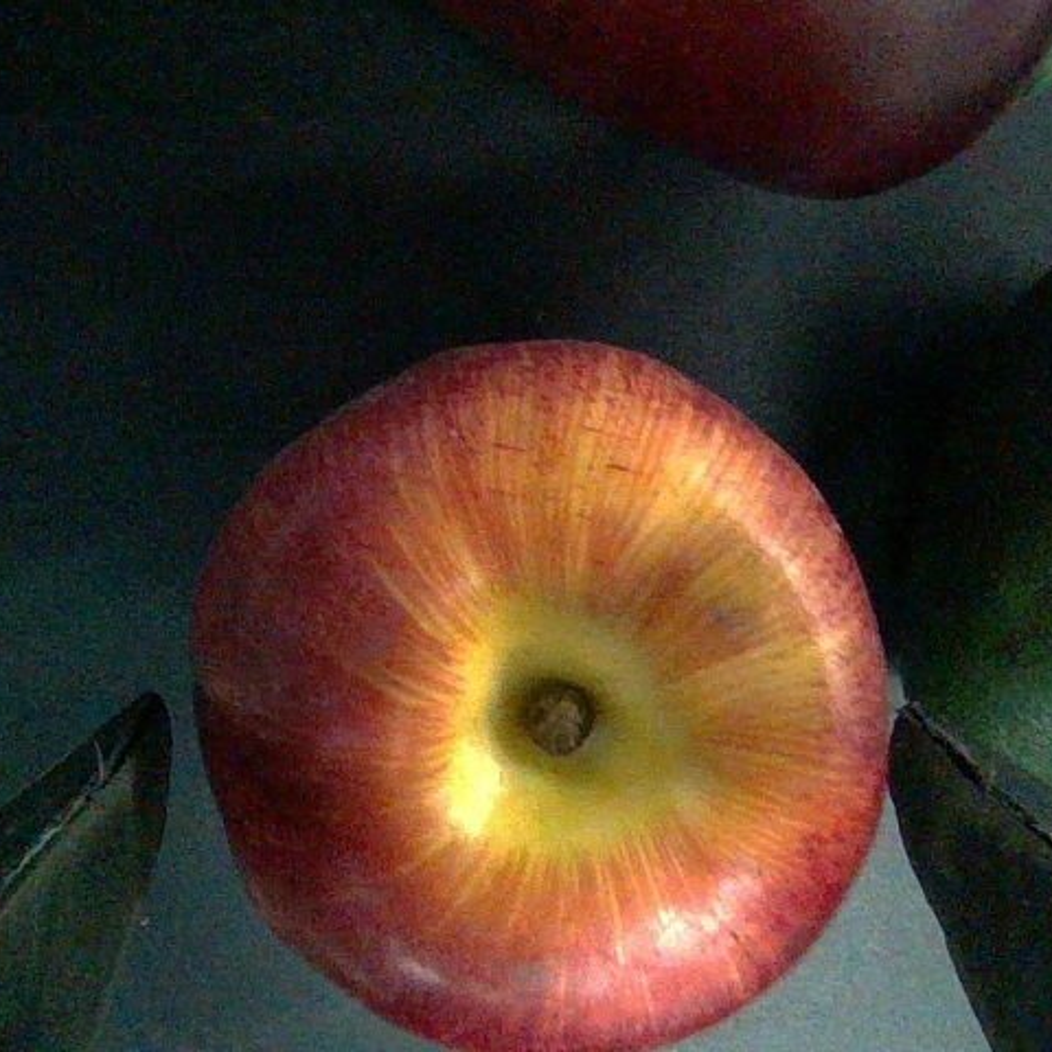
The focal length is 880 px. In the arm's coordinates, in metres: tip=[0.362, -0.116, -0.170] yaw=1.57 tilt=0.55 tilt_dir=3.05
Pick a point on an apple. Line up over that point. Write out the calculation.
Apple: at (413, 549)
Spot straight below the gripper: (524, 732)
Gap right in the image ~ -0.014 m
Gap up in the image ~ 0.020 m
Image right, in the arm's axes = (cos(yaw), sin(yaw)) = (cos(1.57), sin(1.57)) = (0.001, 1.000)
Image up, in the arm's axes = (-sin(yaw), cos(yaw)) = (-1.000, 0.001)
Move = gap right * image right + gap up * image up = -0.014 * (0.001, 1.000) + 0.020 * (-1.000, 0.001) = (-0.020, -0.014) m
Goal = tip + move = (0.362, -0.116) + (-0.020, -0.014) = (0.342, -0.130) m
Length of the move = sqrt((-0.020)**2 + (-0.014)**2) = 0.024 m
Lined up to begin with (within 0.02 m)? 0.024 >= 0.02, so no
